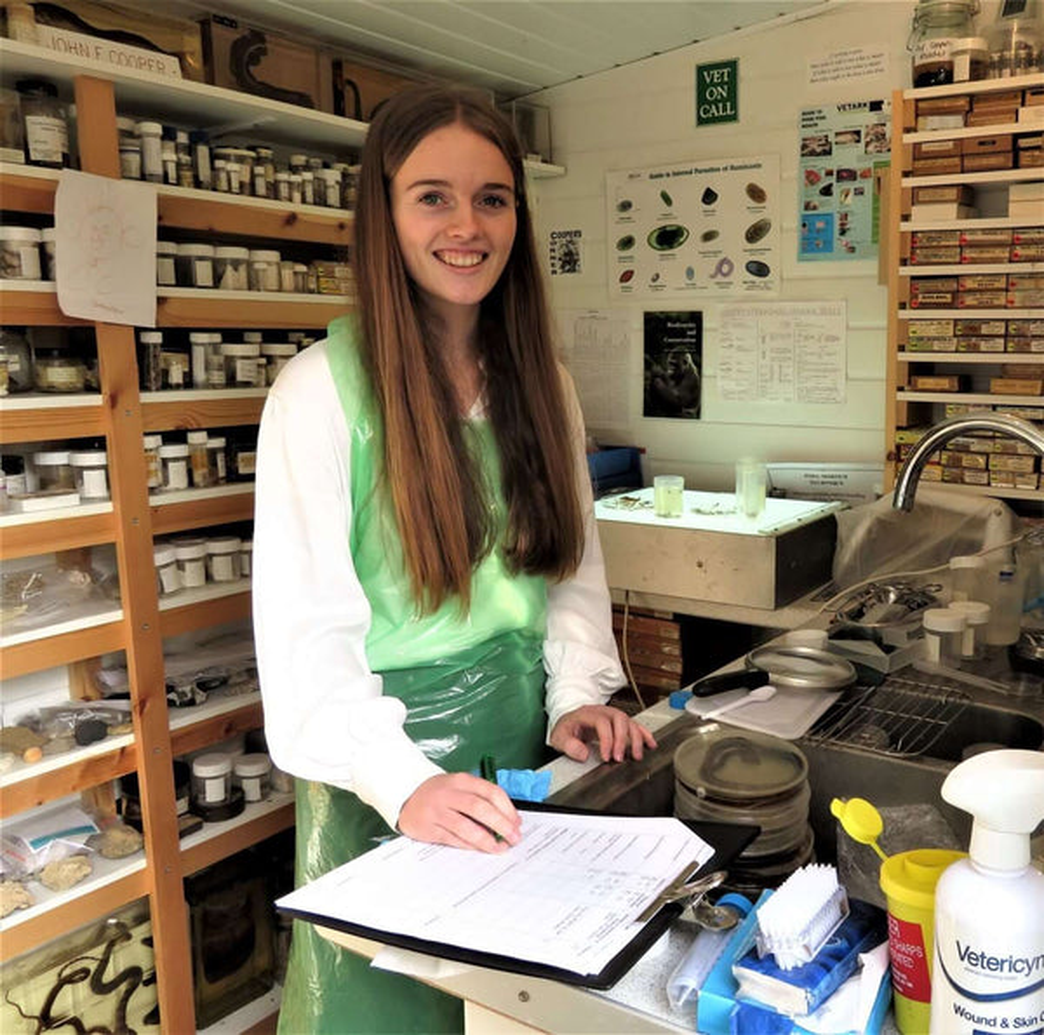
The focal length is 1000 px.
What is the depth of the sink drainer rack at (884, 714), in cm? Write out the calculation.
Edge pixels: (807, 738), (963, 702)
Actual size ≈ 21.8 cm
Size in pixels = sqrt((963 - 807)^2 + (738 - 702)^2) = 160 px
Depth = focal length * actual size / size in pixels = 1000 * 21.8 / 160 = 136.2 cm
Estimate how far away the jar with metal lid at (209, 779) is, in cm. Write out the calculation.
Edge pixels: (212, 752), (212, 805)
Actual size ≈ 11.9 cm
Size in pixels = 805 - 752 = 53 px
Depth = focal length * actual size / size in pixels = 1000 * 11.9 / 53 = 224.5 cm
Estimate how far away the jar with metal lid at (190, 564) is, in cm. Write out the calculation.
Edge pixels: (189, 539), (195, 588)
Actual size ≈ 10.5 cm
Size in pixels = sqrt((195 - 189)^2 + (588 - 539)^2) = 49 px
Depth = focal length * actual size / size in pixels = 1000 * 10.5 / 49 = 214.3 cm
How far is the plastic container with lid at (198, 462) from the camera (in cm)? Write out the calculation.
Edge pixels: (197, 431), (201, 487)
Actual size ≈ 12.1 cm
Size in pixels = sqrt((201 - 197)^2 + (487 - 431)^2) = 56 px
Depth = focal length * actual size / size in pixels = 1000 * 12.1 / 56 = 216.1 cm
